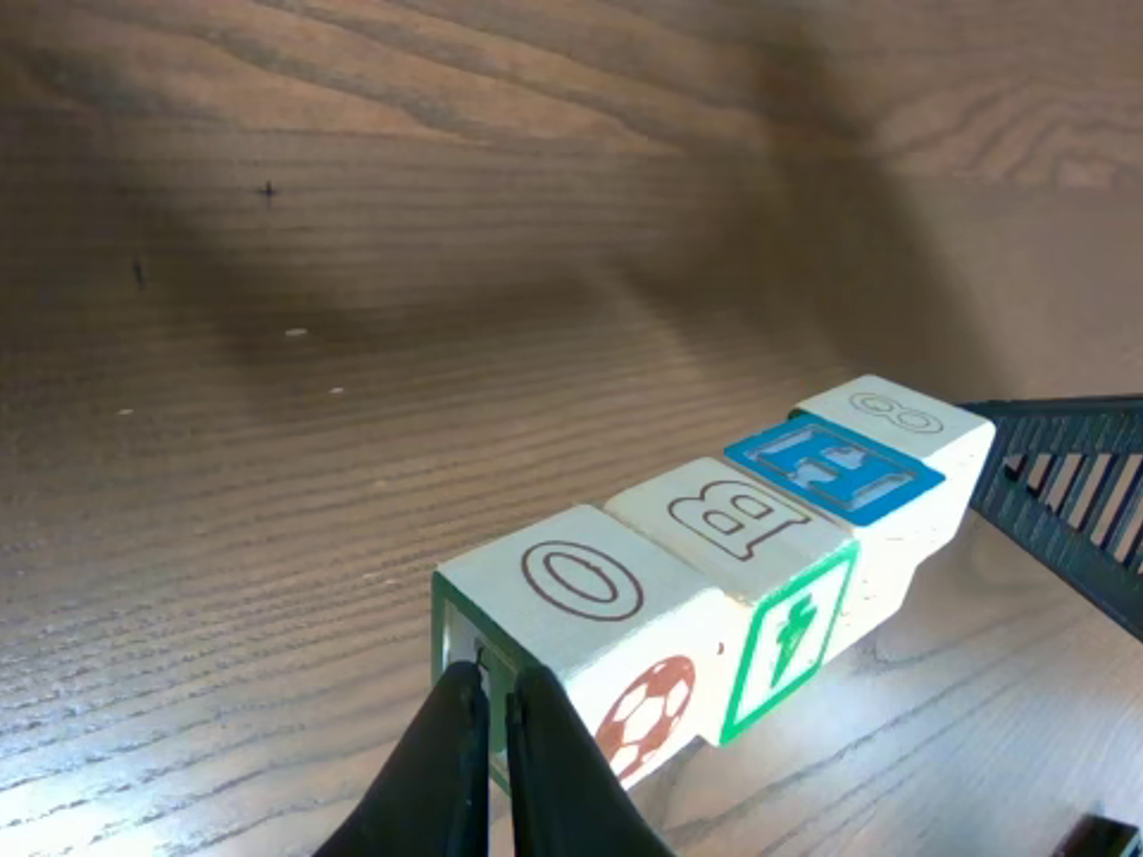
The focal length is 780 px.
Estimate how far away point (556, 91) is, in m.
0.250
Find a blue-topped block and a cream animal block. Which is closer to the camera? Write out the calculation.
Blue-topped block: pixel (825, 463), depth ≈ 13.8 cm
Cream animal block: pixel (572, 598), depth ≈ 10.1 cm
Comparison: 10.1 < 13.8
Answer: cream animal block
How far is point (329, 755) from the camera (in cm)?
19.2
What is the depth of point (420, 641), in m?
0.208
